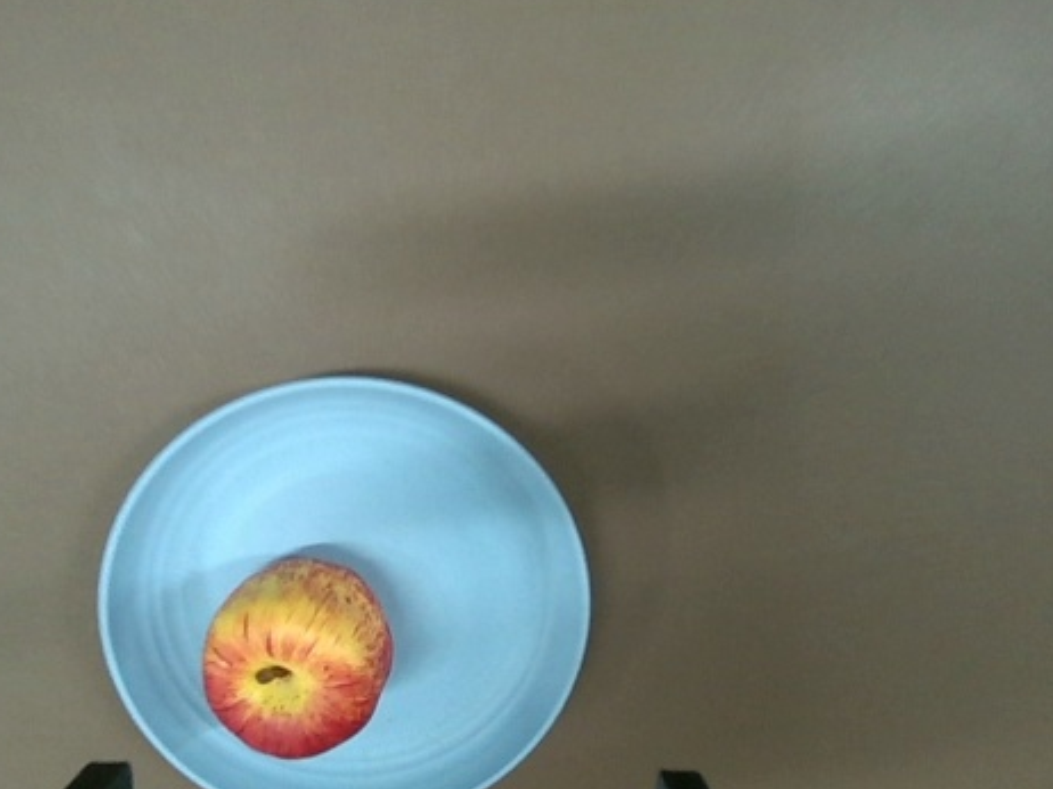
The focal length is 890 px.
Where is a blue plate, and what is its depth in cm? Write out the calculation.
Location: (377, 477)
Endpoints: (99, 602), (589, 602)
Size in pixels = 589 - 99 = 490 px
True size ≈ 19.9 cm
Depth = focal length · true size / size in pixels = 890 · 19.9 / 490 = 36.1 cm
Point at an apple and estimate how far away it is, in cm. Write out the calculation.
Location: (299, 639)
Endpoints: (260, 749), (333, 564)
Size in pixels = √((333 - 260)² + (749 - 564)²) = 199 px
True size ≈ 7.5 cm
Depth = focal length · true size / size in pixels = 890 · 7.5 / 199 = 33.5 cm
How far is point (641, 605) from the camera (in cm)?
39.4
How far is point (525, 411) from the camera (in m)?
0.367
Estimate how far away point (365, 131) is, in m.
0.334
